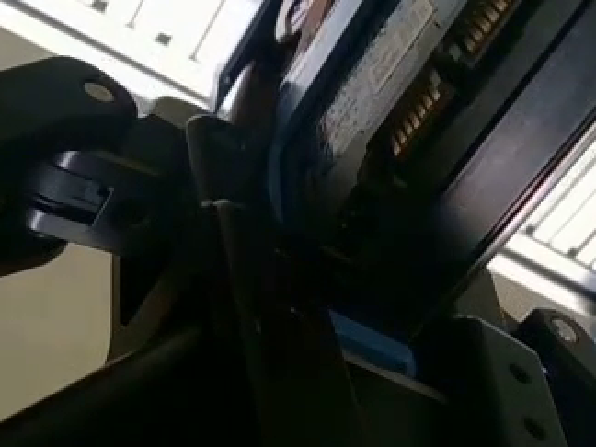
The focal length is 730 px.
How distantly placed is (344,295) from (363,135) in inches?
0.91

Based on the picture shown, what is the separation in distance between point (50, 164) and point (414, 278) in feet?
0.17

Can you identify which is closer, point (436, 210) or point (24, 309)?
point (436, 210)

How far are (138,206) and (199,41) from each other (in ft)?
1.10

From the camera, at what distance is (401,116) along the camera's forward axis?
3.90 inches

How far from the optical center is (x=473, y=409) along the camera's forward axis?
0.09 metres

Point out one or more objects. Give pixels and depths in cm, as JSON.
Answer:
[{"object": "disk", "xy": [438, 43], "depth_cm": 9.4}]

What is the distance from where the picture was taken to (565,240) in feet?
1.67

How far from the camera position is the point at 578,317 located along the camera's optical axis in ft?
1.80

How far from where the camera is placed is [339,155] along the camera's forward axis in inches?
4.23

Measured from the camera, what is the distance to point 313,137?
0.12m

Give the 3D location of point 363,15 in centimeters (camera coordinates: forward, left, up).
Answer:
(11.7, -1.1, 3.4)

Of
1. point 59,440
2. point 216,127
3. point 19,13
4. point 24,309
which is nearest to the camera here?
point 59,440

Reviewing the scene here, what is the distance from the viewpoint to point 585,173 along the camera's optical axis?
0.48 meters

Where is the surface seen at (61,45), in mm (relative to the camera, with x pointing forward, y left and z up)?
(415, 138, 104)

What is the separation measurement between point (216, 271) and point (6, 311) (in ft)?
4.89

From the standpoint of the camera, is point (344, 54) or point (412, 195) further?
point (344, 54)

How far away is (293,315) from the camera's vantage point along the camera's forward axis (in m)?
0.08
